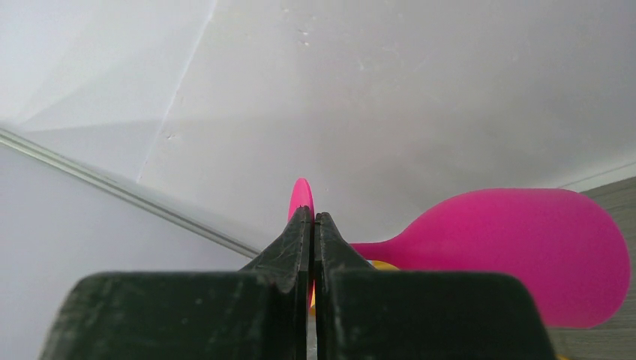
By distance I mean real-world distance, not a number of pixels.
[request] Distance of pixel (397, 101) relative to pixel (263, 33)?
[reply] As the crow flies, pixel (263, 33) to pixel (397, 101) is 21.4 centimetres.
[request] How far is pixel (159, 262) from where the picture was taken?
[reply] The camera is separated from pixel (159, 262) by 91.7 centimetres.
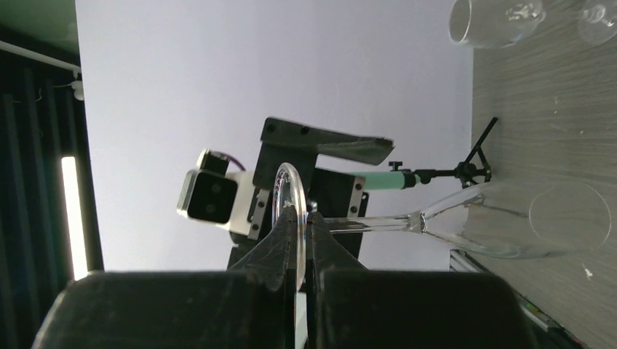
[request] Distance of pixel (562, 298) relative to pixel (182, 220)?
[reply] As the crow flies, pixel (182, 220) to pixel (562, 298) is 78.6 centimetres.
[request] How far is pixel (453, 134) from where the picture was taken?
[reply] The camera is separated from pixel (453, 134) by 79.5 centimetres.
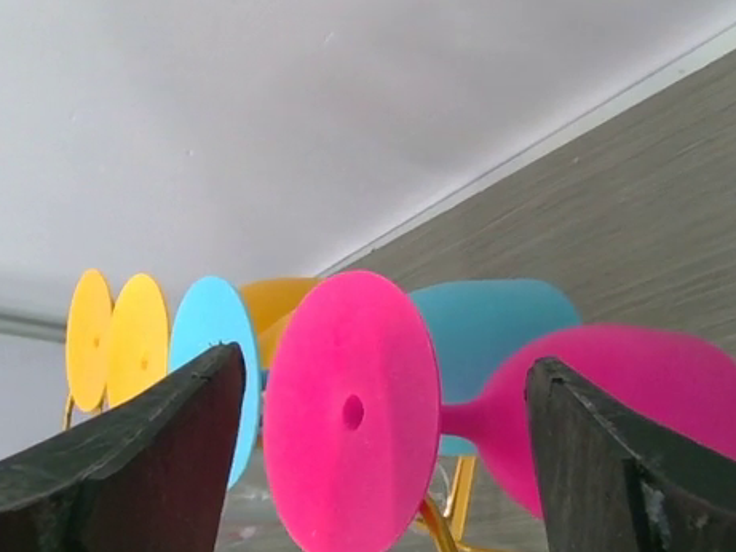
[request] Distance of pixel (586, 134) relative to pixel (636, 439)?
[reply] As the crow flies, pixel (636, 439) to pixel (586, 134) is 52.7 centimetres.
[request] How far is pixel (178, 214) from where the picture was taken?
[reply] The camera is separated from pixel (178, 214) by 74.0 centimetres.
